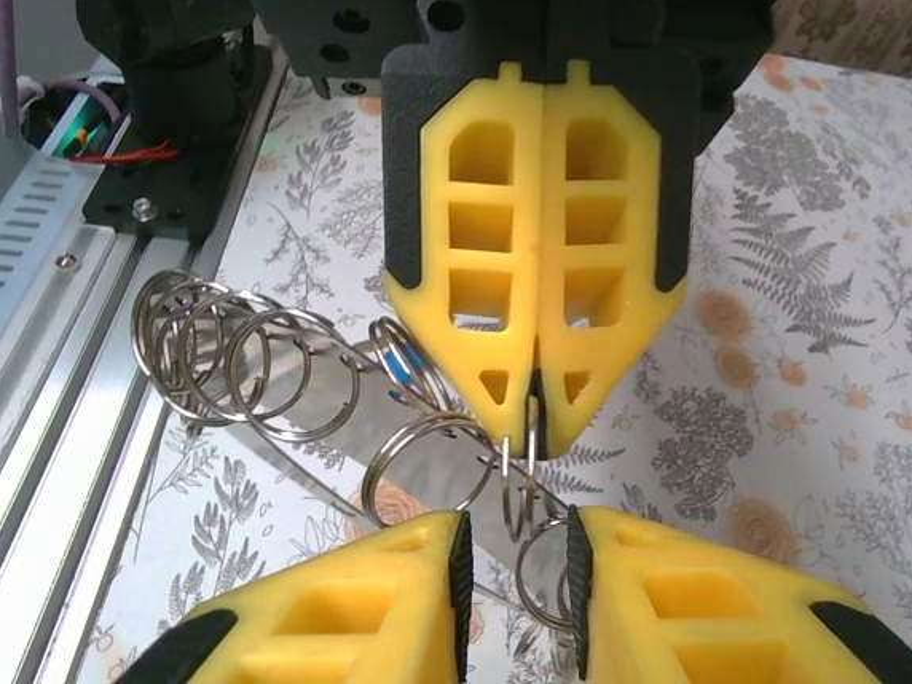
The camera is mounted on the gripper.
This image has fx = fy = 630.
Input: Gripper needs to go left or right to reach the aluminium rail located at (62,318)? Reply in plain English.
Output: In this image, the aluminium rail located at (62,318) sits on the gripper's left.
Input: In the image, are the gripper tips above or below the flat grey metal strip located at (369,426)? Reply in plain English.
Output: The gripper tips appear below the flat grey metal strip located at (369,426) in the image.
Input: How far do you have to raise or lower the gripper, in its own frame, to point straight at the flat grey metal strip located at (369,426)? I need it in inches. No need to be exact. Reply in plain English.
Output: The up/down offset of the flat grey metal strip located at (369,426) from the tool axis, in the gripper's frame, is 5in down.
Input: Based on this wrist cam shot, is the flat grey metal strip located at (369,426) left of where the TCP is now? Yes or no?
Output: Yes
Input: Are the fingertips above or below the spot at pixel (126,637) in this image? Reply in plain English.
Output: The fingertips appear above the spot at pixel (126,637) in the image.
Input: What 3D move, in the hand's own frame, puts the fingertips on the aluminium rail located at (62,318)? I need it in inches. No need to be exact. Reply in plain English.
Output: Measured from the fingertips in the gripper's own frame, the aluminium rail located at (62,318) lies 9in left, 3in down and 9in forward.
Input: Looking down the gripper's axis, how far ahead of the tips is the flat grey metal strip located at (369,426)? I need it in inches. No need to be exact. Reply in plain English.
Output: The approach depth from the fingertips to the flat grey metal strip located at (369,426) is about 8in.
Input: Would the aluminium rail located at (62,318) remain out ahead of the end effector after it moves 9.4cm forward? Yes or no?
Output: Yes
